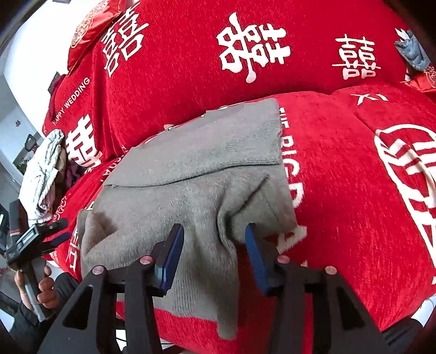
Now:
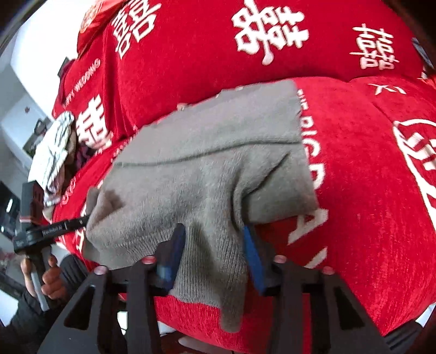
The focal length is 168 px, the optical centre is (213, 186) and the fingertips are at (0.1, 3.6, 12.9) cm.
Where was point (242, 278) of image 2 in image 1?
[234, 293]
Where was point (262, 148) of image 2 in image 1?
[243, 172]
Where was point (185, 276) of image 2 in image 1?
[177, 293]
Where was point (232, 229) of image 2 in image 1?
[220, 249]
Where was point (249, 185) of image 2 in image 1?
[231, 208]
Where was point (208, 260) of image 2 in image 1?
[199, 278]
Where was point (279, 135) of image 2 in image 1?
[260, 157]
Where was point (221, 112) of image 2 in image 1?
[205, 133]
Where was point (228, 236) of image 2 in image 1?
[217, 256]
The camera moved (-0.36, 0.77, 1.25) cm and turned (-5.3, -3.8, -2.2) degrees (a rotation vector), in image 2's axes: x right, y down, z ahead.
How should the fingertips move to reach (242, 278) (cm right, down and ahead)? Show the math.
Same point in image 1: (234, 293)
Lens distortion: too large to triangulate
Depth ≈ 10.9 cm
Right of the camera ≈ 2.1 cm
Down from the camera ≈ 6.8 cm
Offset = (right, down, depth) − fingertips = (2.1, 6.8, 10.9) − (0.1, 3.6, 12.9) = (2.0, 3.2, -2.0) cm
If I closed now, would that point be between the fingertips? no
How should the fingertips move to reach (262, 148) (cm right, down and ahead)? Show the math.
Same point in image 1: (243, 172)
Lens distortion: small
With the camera's turn undone = (243, 172) rotated by (5.3, 3.8, 2.2) degrees = (256, 157)
Disparity in y = 157 − 148 = 9 px, too small to triangulate
Depth ≈ 17.1 cm
Right of the camera ≈ 5.2 cm
Down from the camera ≈ -4.0 cm
Offset = (right, down, depth) − fingertips = (5.2, -4.0, 17.1) − (0.1, 3.6, 12.9) = (5.1, -7.6, 4.2) cm
If I closed now, would that point be between the fingertips? no
